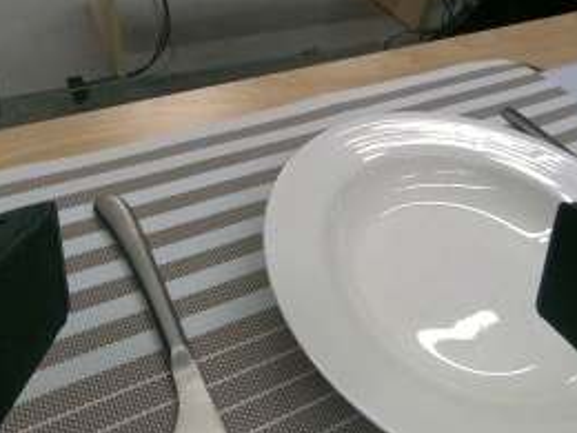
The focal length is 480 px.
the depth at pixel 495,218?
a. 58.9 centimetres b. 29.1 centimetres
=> b
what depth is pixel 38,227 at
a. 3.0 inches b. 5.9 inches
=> a
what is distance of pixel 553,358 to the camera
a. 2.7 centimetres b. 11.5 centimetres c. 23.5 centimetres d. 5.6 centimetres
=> c
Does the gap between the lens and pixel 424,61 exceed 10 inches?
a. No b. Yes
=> b
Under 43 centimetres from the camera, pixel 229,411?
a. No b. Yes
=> b
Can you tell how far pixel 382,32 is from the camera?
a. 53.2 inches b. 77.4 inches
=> b
